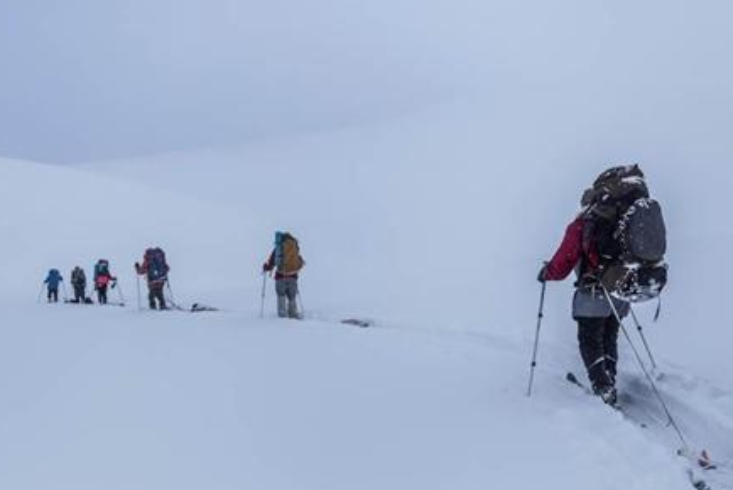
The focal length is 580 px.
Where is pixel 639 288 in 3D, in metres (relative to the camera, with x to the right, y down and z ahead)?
(2.51, 0.40, 5.24)

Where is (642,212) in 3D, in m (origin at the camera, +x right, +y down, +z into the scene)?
(2.44, -0.29, 5.05)

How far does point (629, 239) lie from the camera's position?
509 cm

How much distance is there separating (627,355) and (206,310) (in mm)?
9621

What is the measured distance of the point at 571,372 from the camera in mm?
6674

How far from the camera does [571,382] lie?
6198 millimetres

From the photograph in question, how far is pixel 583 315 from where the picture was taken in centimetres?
561

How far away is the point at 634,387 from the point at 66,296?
21.2 m

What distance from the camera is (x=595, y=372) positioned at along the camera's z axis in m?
5.61

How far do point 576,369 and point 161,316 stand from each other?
8539 mm

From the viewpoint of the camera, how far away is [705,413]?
16.5 feet

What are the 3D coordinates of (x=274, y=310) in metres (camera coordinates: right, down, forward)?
(-2.43, 1.73, 15.25)

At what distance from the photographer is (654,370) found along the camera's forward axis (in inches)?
251

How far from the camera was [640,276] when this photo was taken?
5231 mm

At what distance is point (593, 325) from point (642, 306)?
5530mm

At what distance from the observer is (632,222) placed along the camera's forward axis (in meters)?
5.07

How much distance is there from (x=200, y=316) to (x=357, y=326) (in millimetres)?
3970
